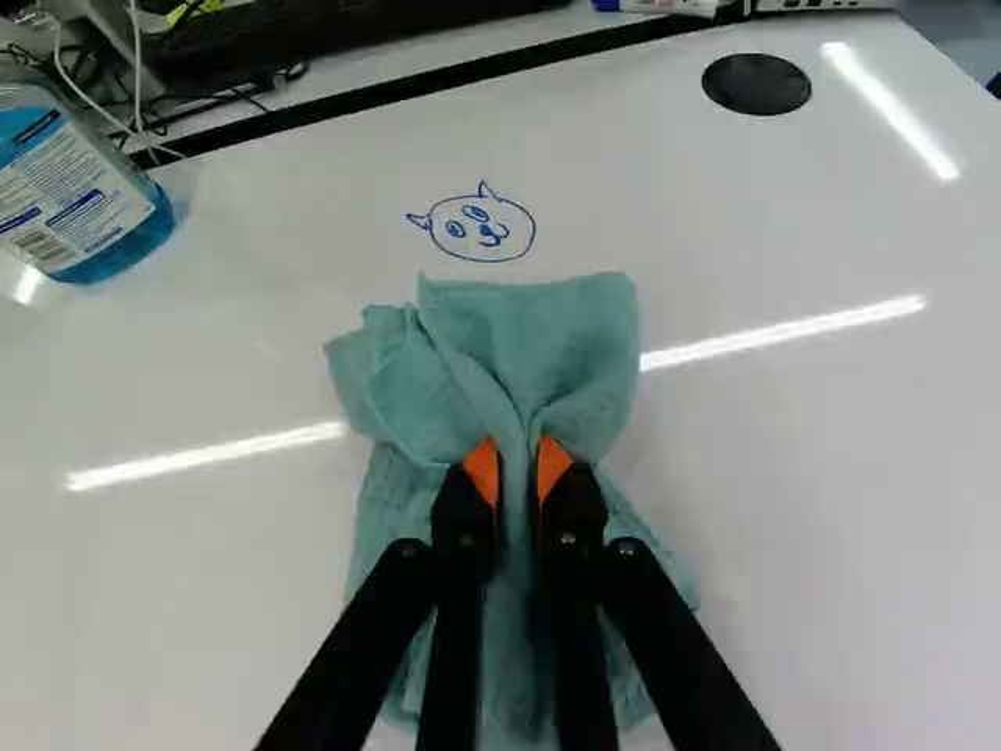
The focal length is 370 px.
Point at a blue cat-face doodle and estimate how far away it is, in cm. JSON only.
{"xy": [480, 230], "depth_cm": 28.4}
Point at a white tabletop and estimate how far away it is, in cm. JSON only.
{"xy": [829, 468], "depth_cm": 19.7}
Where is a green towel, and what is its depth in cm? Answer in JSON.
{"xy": [526, 337], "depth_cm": 17.7}
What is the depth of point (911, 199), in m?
0.257
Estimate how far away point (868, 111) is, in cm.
29.4
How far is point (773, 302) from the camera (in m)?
0.237
